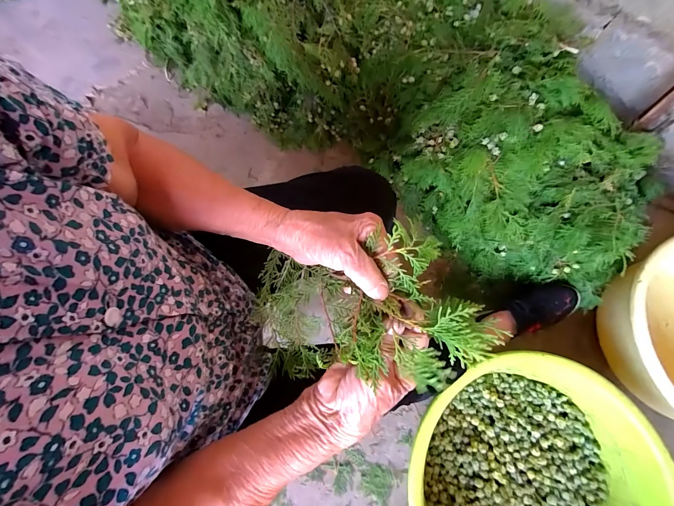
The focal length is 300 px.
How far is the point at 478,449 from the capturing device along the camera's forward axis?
0.59 m

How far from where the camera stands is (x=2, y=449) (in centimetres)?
14.8

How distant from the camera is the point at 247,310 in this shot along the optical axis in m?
0.38

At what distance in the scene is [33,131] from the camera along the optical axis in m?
0.18

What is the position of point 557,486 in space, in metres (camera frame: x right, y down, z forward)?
(0.425, 0.451, 0.579)

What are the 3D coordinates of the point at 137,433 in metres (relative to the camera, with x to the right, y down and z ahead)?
(-0.132, 0.119, 0.199)

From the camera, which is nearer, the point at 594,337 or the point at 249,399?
the point at 249,399

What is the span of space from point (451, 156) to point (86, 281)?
66.6cm

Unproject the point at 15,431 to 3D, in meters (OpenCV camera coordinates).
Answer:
(-0.166, 0.092, 0.155)

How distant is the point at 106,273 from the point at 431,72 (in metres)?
0.80

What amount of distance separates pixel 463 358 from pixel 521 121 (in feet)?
1.88

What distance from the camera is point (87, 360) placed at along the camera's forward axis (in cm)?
19.4

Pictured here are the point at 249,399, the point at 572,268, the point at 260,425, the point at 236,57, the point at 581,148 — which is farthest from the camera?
the point at 236,57

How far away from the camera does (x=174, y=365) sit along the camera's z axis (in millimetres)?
249

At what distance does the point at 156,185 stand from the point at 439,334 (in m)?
0.29

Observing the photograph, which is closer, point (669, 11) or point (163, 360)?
point (163, 360)

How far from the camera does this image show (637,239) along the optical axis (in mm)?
630

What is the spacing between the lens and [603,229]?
585 mm

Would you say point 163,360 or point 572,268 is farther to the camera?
point 572,268

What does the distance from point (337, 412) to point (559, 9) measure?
0.94 metres

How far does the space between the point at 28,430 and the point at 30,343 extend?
1.85 inches

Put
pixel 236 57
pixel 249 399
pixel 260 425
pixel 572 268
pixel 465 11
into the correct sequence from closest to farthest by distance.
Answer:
pixel 260 425
pixel 249 399
pixel 572 268
pixel 465 11
pixel 236 57

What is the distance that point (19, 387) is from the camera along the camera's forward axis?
162 millimetres
